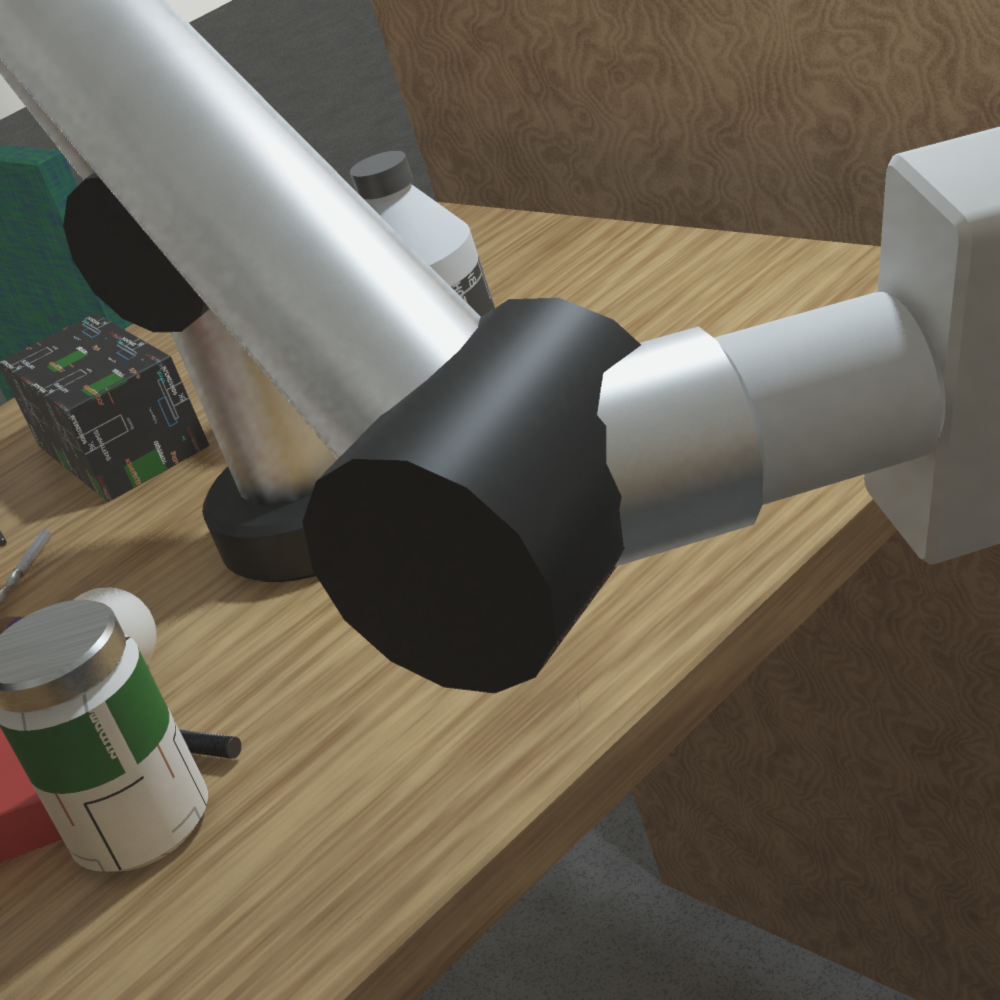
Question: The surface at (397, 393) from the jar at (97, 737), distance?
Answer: 25.2 cm

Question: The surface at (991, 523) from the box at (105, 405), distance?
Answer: 58.9 cm

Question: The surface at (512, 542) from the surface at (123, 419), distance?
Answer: 59.7 cm

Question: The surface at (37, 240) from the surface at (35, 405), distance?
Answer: 109.4 cm

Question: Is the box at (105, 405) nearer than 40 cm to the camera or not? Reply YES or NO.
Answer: NO

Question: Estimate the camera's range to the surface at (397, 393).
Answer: 50.4 cm

